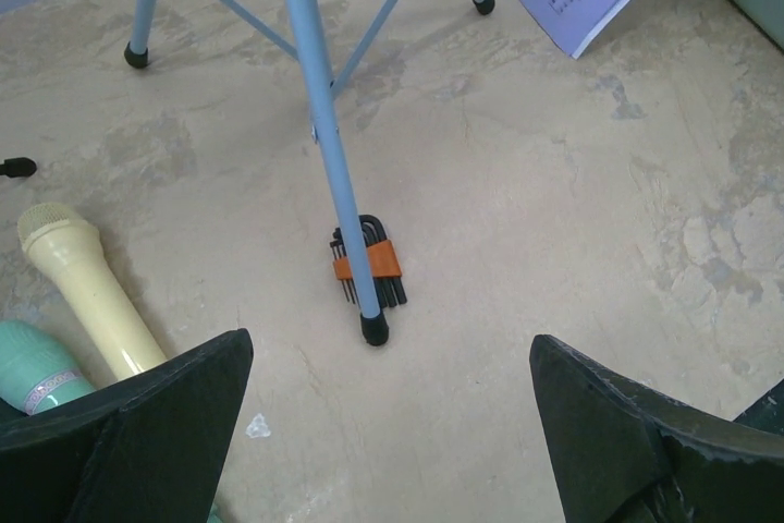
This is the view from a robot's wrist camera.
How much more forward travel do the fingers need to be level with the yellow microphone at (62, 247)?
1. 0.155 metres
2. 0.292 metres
1. 0.155 metres
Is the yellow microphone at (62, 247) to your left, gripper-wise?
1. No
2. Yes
2. Yes
